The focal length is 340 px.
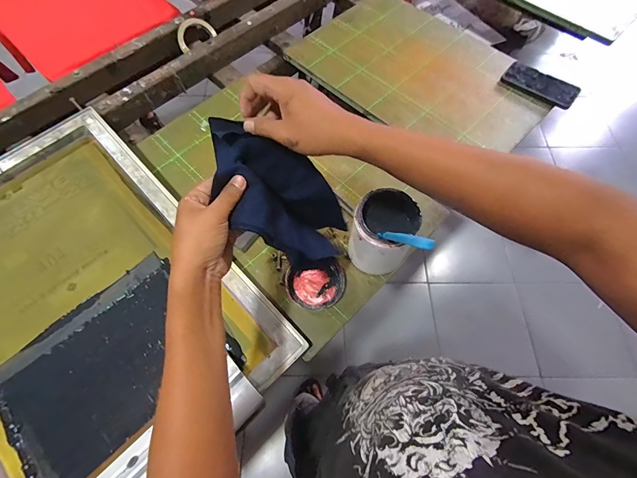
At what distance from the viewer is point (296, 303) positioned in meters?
0.59

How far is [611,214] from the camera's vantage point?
0.896ft

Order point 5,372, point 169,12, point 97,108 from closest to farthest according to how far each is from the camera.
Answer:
point 5,372 → point 97,108 → point 169,12

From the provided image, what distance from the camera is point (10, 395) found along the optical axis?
511 millimetres

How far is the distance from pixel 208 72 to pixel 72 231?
489mm

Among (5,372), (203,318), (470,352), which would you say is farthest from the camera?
(470,352)

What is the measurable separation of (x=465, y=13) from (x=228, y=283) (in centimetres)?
164.9

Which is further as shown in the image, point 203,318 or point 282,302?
point 282,302

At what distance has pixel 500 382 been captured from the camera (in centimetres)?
35.8

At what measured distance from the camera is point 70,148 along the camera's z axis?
26.48 inches

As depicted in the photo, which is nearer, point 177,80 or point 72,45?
point 177,80

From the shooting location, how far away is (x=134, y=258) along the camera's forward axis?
609 millimetres

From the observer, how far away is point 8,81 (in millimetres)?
1051

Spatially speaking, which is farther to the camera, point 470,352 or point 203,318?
point 470,352

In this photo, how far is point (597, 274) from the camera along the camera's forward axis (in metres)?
0.29

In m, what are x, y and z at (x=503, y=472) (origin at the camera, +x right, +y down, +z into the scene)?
(0.121, 0.153, 0.227)

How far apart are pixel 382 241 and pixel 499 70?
0.63 meters

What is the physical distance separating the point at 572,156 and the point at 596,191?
214.3 centimetres

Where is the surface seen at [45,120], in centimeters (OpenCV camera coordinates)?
(-62.0, -26.8, 75.0)

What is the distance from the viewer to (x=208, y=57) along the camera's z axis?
0.82 m

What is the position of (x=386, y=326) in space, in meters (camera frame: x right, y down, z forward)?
(0.304, 0.396, 1.542)

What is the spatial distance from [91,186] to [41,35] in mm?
573

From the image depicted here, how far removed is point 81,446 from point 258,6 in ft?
3.58
